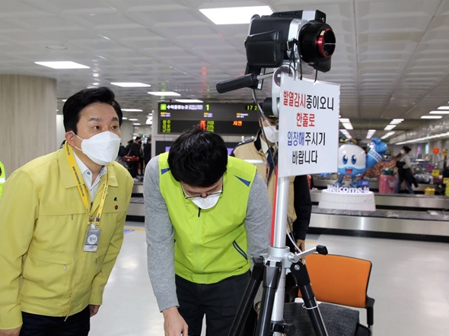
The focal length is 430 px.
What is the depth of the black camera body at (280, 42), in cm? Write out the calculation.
Edges: (244, 42), (336, 42)
True size ~ 26.9 cm
Apparent size = 336 - 244 = 92 px
Distance from the camera = focal length * true size / apparent size = 430 * 26.9 / 92 = 125.7 cm
